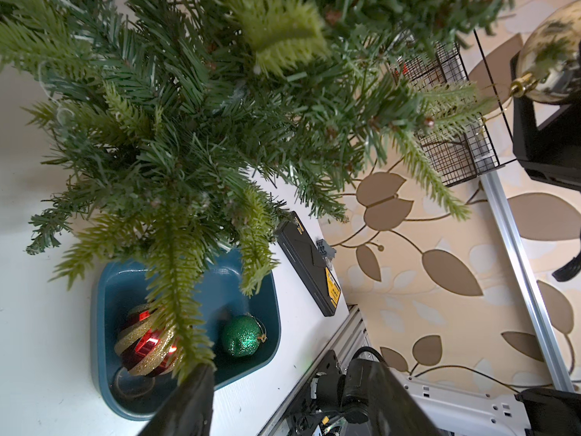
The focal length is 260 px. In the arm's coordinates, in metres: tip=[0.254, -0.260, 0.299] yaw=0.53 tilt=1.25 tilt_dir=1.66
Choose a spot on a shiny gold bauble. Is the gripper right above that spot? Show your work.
Shiny gold bauble: at (548, 69)
Spot straight below the gripper: (56, 394)
Offset right in the picture ≈ 0.102 m
Offset up in the picture ≈ 0.173 m
Picture right, in the arm's axes = (cos(yaw), sin(yaw)) = (cos(0.53), sin(0.53)) = (0.863, 0.506)
Picture up, in the arm's axes = (-sin(yaw), cos(yaw)) = (-0.506, 0.863)
Move = offset right * picture right + offset up * picture up = 0.102 * (0.863, 0.506) + 0.173 * (-0.506, 0.863) = (0.000, 0.201) m
New position = tip + move = (0.254, -0.260) + (0.000, 0.201) = (0.254, -0.059) m
Length of the move = sqrt(0.000^2 + 0.201^2) = 0.201 m
Lined up (within 0.02 m)? 0.201 >= 0.02, so no
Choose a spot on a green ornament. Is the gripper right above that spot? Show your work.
Green ornament: at (243, 334)
Spot straight below the gripper: (56, 394)
Offset right in the picture ≈ 0.175 m
Offset up in the picture ≈ 0.070 m
Picture right, in the arm's axes = (cos(yaw), sin(yaw)) = (cos(0.53), sin(0.53)) = (0.863, 0.506)
Picture up, in the arm's axes = (-sin(yaw), cos(yaw)) = (-0.506, 0.863)
Move = offset right * picture right + offset up * picture up = 0.175 * (0.863, 0.506) + 0.070 * (-0.506, 0.863) = (0.116, 0.149) m
New position = tip + move = (0.254, -0.260) + (0.116, 0.149) = (0.370, -0.111) m
Length of the move = sqrt(0.116^2 + 0.149^2) = 0.189 m
Lined up (within 0.02 m)? 0.189 >= 0.02, so no
